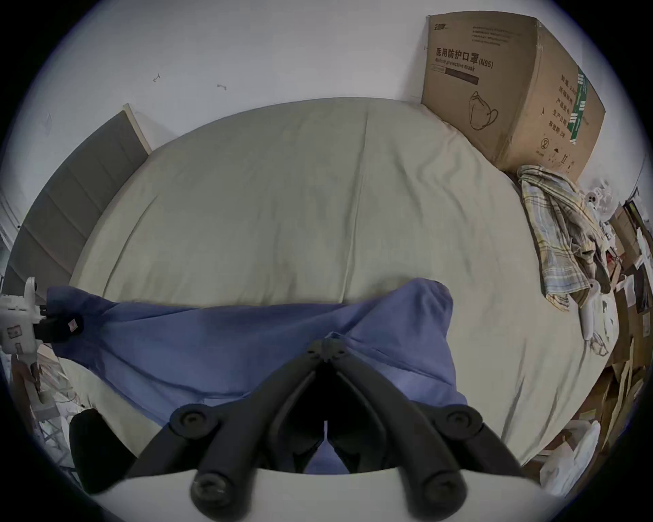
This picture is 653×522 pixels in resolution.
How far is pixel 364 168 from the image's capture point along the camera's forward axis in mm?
318

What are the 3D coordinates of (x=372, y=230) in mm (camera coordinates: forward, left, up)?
(243, -60, 39)

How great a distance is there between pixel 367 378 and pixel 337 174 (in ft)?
1.033

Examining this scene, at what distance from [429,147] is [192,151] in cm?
72.2

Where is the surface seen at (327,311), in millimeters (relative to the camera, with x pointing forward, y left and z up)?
(190, 0, -50)

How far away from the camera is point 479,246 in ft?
0.728

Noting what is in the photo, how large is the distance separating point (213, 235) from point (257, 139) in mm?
339

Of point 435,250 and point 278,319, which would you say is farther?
point 435,250

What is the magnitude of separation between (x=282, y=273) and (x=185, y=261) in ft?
0.532

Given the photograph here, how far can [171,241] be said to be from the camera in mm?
265

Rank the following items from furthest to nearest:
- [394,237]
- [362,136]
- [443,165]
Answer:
[362,136] > [443,165] > [394,237]

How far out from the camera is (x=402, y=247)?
228 millimetres

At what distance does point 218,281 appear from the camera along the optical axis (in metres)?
0.220

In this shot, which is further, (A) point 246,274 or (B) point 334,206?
(B) point 334,206

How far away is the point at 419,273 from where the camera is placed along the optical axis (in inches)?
8.20

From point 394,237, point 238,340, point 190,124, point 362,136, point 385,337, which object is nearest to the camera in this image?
point 385,337

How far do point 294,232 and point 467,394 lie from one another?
28.5cm

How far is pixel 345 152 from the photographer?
1.156ft

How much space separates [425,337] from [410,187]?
240 mm

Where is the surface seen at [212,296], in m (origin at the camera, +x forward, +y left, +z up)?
(0.210, 0.140, -0.043)

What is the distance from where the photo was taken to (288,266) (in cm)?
22.4

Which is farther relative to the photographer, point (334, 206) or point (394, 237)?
point (334, 206)

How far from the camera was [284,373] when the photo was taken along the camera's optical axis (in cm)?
7.1
